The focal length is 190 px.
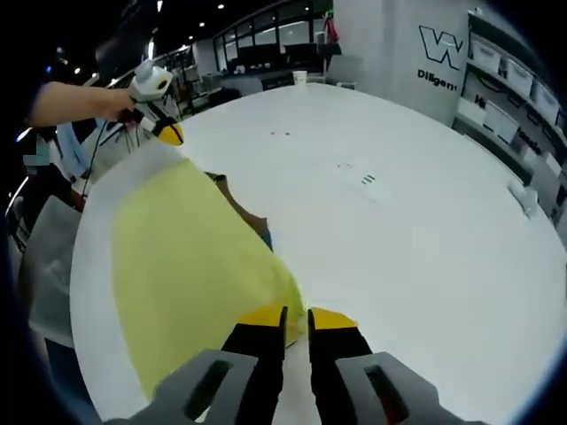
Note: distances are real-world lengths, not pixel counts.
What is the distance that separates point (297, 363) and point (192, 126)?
0.662 m

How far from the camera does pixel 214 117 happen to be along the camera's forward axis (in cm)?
51.6

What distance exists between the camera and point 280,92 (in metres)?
0.664

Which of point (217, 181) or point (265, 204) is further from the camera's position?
point (217, 181)

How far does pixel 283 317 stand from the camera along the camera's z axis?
0.089m

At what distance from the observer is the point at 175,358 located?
11.3 centimetres

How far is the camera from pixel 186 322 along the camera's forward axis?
0.450 feet

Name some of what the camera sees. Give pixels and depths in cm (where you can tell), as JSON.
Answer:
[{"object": "garment", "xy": [191, 266], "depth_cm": 17.4}, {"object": "grey chair", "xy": [40, 257]}]

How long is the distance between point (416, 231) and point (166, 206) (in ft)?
1.139

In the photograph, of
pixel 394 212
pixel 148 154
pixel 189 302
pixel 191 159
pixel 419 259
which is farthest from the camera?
pixel 148 154

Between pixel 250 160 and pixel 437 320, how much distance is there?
13.71 inches

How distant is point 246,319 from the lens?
85mm

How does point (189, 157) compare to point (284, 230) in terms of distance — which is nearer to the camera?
point (284, 230)

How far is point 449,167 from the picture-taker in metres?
0.284

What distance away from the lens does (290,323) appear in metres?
0.140

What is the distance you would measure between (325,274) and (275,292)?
5.0 cm

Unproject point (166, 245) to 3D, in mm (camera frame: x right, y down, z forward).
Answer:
(-156, 30, 192)

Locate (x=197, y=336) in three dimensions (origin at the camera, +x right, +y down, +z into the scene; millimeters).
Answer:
(-88, 104, 131)
